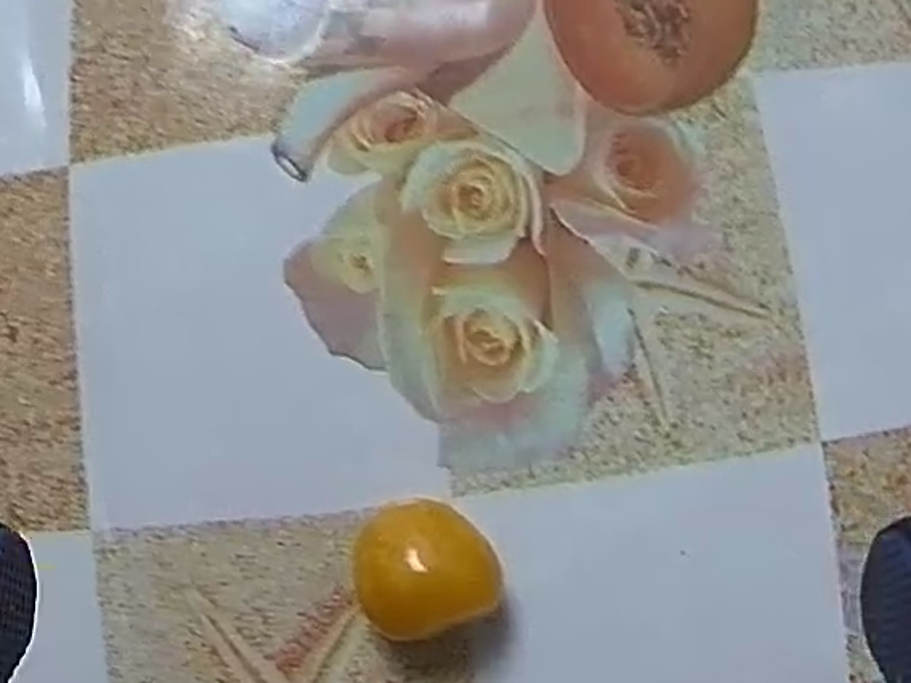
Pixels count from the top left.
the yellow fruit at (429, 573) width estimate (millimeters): 21
